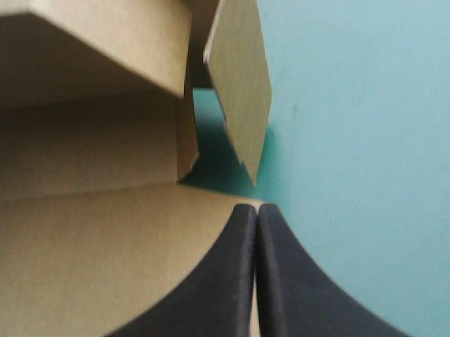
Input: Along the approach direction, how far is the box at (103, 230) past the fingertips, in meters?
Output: 0.210
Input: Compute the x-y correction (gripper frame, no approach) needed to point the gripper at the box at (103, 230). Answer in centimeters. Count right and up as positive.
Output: -14.3, -14.8
